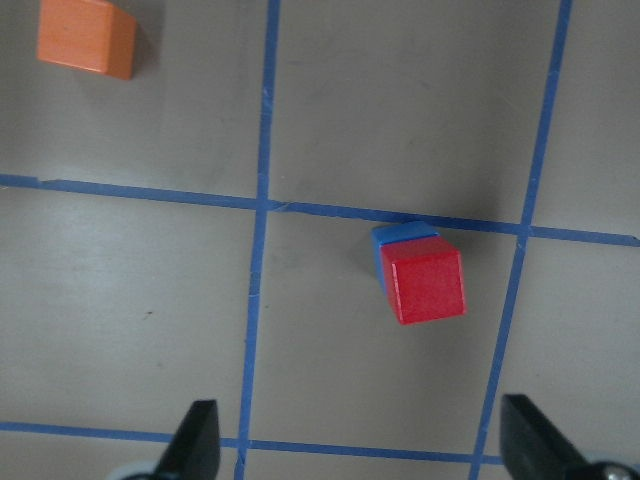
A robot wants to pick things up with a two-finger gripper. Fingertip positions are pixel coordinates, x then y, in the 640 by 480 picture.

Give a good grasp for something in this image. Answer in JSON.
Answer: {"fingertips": [[373, 281], [464, 264]]}

